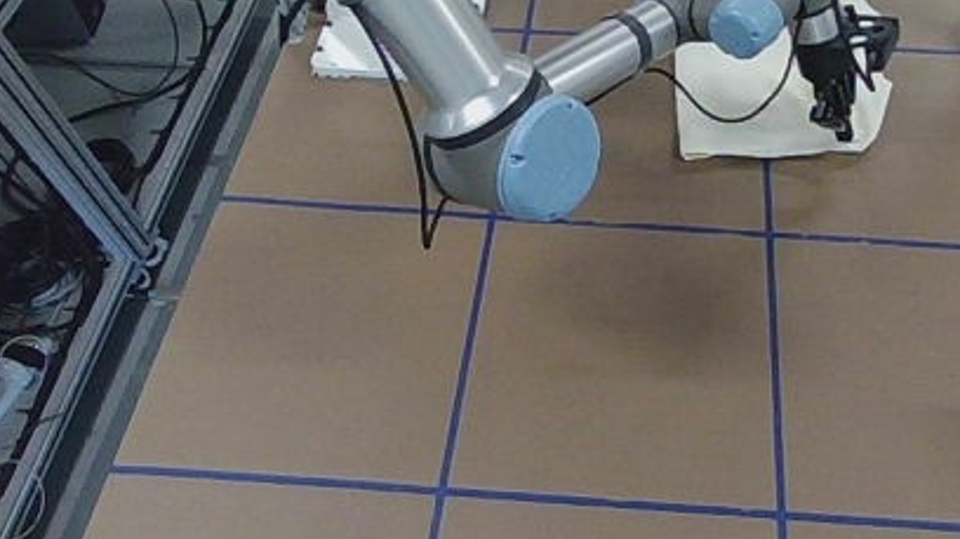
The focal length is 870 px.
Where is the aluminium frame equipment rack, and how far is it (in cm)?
(43, 170), 181.7 cm
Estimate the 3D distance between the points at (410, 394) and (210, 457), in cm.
24.6
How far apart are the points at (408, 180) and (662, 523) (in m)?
0.626
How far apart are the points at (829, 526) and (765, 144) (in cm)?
56.8
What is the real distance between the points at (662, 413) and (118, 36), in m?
2.275
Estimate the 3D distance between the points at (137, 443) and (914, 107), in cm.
120.6
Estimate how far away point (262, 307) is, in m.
1.171
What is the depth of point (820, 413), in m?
1.085
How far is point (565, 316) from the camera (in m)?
1.162
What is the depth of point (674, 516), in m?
1.007
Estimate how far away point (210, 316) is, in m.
1.158
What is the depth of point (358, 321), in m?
1.156
